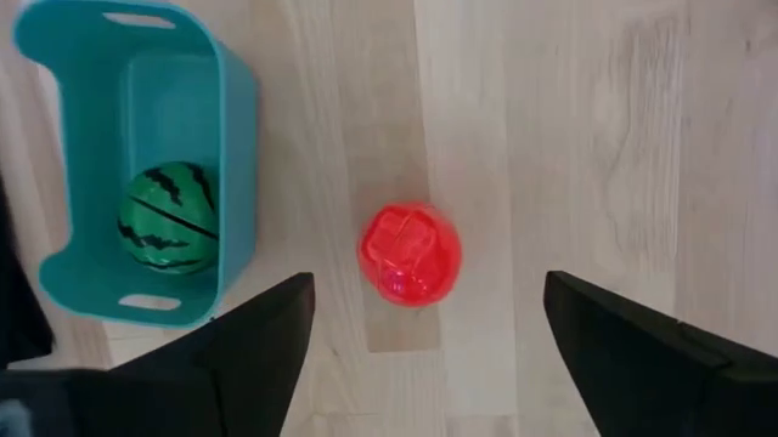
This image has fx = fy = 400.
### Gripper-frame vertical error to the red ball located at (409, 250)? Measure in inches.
Move the gripper 0.9 in down.

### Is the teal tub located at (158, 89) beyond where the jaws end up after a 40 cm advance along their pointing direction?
no

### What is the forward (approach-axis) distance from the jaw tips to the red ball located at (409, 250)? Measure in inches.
2.9 in along the approach axis.

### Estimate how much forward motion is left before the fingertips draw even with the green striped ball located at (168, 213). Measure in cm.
Roughly 8.4 cm.

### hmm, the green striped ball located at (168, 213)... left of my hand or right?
Easy: left.

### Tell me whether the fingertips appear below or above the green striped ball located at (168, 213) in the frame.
The fingertips appear below the green striped ball located at (168, 213) in the frame.

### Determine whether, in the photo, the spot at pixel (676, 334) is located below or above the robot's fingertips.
The spot at pixel (676, 334) appears below the robot's fingertips in the photo.

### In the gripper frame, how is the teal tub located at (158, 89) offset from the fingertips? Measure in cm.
The gripper should go 14.9 cm to the left, 4.7 cm up and 15.0 cm forward.

